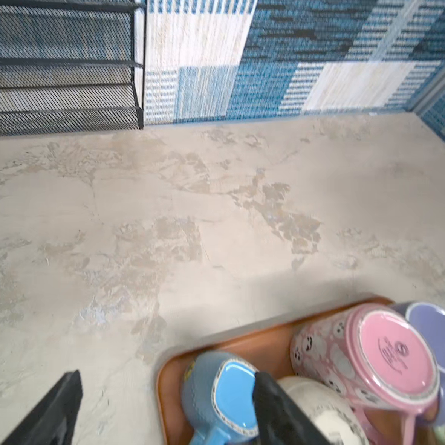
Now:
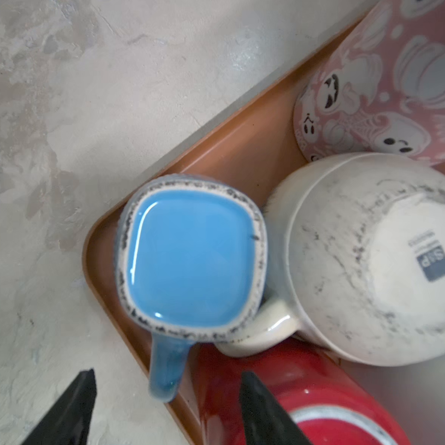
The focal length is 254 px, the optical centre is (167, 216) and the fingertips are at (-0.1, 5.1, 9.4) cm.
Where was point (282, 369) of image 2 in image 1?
out of view
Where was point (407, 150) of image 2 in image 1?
[338, 391]
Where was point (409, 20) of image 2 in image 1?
[334, 336]
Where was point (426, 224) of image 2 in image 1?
[337, 428]
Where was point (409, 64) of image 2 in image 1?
[334, 353]
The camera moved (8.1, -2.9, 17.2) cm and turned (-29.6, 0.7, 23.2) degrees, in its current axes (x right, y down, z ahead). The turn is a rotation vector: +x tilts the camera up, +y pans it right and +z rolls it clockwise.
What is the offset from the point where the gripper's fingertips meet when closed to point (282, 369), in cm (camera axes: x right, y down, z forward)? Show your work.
Same point in image 1: out of view, so can't triangulate
Estimated depth ≈ 11.6 cm
Right of the camera ≈ 5.3 cm
Down from the camera ≈ 6.6 cm
Offset = (right, down, depth) - fingertips = (5.3, 6.6, 11.6) - (-0.1, 5.1, 9.4) = (5.4, 1.5, 2.2) cm
Is that point where the fingertips would close? no
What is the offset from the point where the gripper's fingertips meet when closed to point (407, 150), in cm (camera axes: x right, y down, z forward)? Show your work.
Same point in image 1: (338, 391)
Lens distortion: small
With the camera's turn undone = (338, 391) rotated by (29.6, -0.7, -23.2) degrees = (337, 174)
Shift in x = 337 - 407 = -70 px
Pixels from centre = 337 - 167 = 170 px
Depth = (focal length · move right - pixels from centre · move ahead) / shift = (254 · 8.1 - 170 · 17.2) / (-70) = (2057.4 - 2924) / (-70) = -866.6 / (-70) = 12.4 cm
Right of the camera ≈ 11.8 cm
Down from the camera ≈ -3.0 cm
Offset = (right, down, depth) - fingertips = (11.8, -3.0, 12.4) - (-0.1, 5.1, 9.4) = (11.9, -8.1, 3.0) cm
Is that point where the fingertips would close? no
